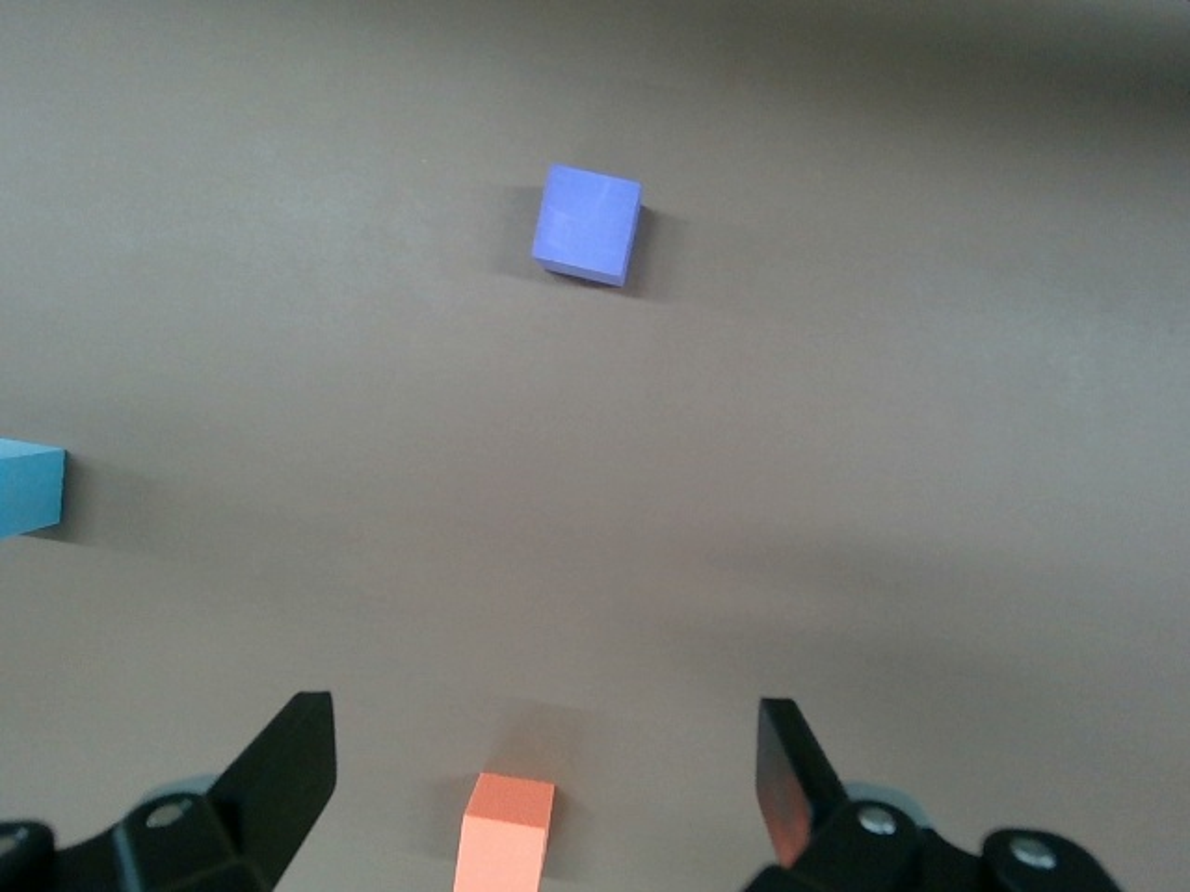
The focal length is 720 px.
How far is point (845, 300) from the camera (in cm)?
51.4
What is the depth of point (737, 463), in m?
0.530
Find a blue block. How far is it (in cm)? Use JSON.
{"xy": [32, 487], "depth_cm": 53.0}
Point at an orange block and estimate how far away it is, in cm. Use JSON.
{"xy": [506, 829], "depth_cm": 51.1}
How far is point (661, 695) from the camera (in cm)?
55.2
